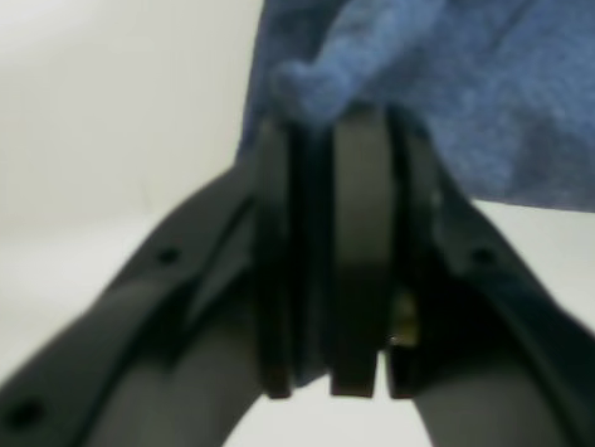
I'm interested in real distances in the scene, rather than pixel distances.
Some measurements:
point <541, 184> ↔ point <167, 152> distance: 4.3 inches.
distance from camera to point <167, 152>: 8.2 inches.
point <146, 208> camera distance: 8.4 inches.
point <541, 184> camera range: 6.2 inches.
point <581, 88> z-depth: 5.9 inches.
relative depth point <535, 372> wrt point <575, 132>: -3.3 inches.
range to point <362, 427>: 8.2 inches.
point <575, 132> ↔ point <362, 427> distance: 4.3 inches.
